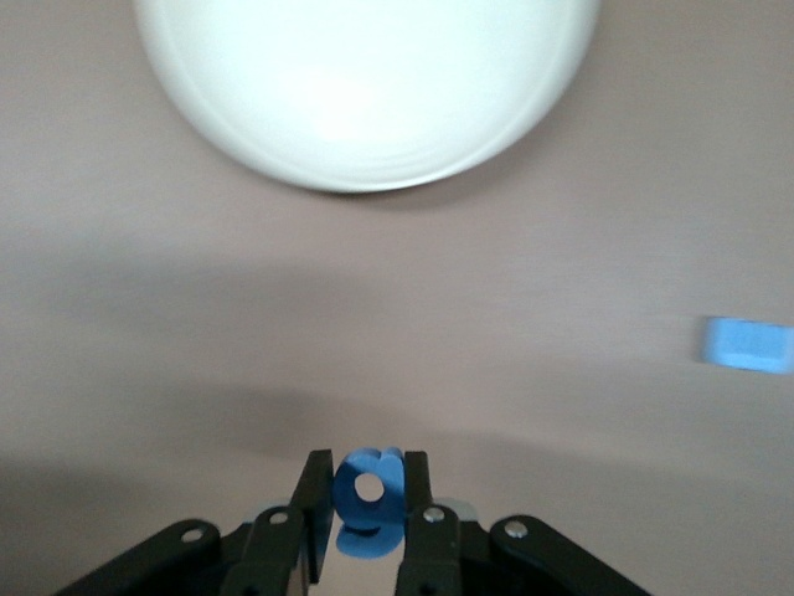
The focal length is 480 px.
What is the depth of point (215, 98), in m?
0.217
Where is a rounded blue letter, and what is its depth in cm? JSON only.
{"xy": [370, 509], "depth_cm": 14.5}
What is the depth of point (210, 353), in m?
0.240
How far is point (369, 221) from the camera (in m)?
0.240
